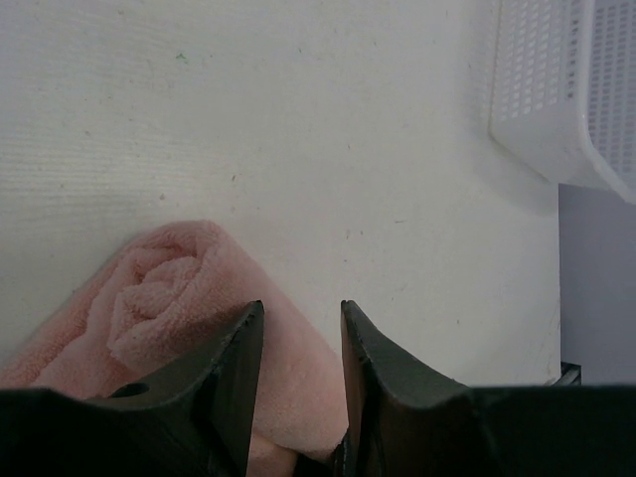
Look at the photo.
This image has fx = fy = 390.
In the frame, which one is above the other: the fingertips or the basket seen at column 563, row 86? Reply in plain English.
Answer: The basket seen at column 563, row 86 appears above the fingertips in the frame.
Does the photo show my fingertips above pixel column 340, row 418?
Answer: Yes.
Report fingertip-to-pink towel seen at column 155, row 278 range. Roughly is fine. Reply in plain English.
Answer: Straight-line range from the fingertips to the pink towel seen at column 155, row 278: 7 cm.
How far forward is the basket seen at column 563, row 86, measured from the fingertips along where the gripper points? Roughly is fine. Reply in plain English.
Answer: Projected onto the approach axis, the distance from the fingertips to the basket seen at column 563, row 86 comes to 27 cm.
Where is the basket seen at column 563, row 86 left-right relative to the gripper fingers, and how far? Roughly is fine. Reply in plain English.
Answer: The arm's lateral step to align the jaws with the basket seen at column 563, row 86 is 24 cm right.
